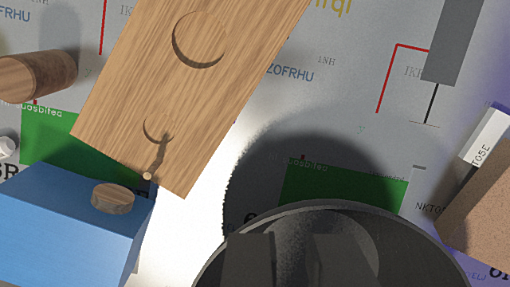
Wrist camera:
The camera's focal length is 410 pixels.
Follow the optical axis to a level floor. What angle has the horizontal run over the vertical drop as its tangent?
17 deg
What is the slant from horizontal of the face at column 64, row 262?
0 deg
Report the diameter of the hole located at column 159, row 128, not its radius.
2.5cm
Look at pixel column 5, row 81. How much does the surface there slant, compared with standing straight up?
90 deg
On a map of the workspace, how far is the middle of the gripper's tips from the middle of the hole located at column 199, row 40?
7.4cm
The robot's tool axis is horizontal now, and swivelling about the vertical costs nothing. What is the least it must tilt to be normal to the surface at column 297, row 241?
90 deg
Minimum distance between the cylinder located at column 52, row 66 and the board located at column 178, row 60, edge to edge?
1.6cm
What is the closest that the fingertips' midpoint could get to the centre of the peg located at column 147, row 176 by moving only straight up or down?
9.9cm
